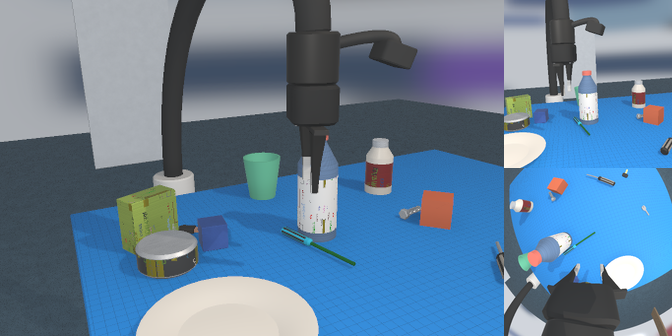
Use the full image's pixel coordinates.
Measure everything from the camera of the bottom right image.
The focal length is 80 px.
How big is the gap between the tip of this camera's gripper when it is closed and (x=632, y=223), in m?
0.208

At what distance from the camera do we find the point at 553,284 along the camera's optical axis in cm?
37.3

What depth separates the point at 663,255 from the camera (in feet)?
0.807

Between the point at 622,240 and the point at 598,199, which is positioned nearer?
the point at 598,199

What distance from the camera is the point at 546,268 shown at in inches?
13.40

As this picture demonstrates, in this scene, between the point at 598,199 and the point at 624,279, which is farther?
the point at 624,279

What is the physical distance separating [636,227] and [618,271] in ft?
0.612

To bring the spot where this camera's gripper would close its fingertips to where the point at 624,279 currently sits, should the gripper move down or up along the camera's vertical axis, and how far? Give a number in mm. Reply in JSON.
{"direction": "down", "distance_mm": 93}

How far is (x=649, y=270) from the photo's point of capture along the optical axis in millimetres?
281

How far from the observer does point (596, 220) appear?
24.4 centimetres

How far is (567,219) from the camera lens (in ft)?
0.831

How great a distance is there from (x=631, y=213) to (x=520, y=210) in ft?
1.365

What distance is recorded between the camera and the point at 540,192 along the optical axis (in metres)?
0.221

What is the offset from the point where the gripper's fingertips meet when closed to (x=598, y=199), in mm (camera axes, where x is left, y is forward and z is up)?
(-25, 50, 204)

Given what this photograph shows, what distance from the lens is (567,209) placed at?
0.241m

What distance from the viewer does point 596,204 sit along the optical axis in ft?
0.735

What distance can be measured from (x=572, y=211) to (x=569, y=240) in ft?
0.336

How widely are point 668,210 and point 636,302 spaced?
179.3 cm

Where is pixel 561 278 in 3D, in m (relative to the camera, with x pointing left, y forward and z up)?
(0.130, 0.348, -0.126)

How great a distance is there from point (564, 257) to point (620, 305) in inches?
64.56

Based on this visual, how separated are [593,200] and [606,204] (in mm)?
47

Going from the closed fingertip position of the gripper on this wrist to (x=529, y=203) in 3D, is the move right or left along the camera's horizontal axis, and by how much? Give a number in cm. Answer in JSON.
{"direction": "left", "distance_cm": 25.6}

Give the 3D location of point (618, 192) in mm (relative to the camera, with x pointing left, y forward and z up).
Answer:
(-97, 198, 204)

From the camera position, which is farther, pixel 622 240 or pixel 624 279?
pixel 624 279

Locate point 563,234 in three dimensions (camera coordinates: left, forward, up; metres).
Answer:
(0.077, 0.235, 0.055)
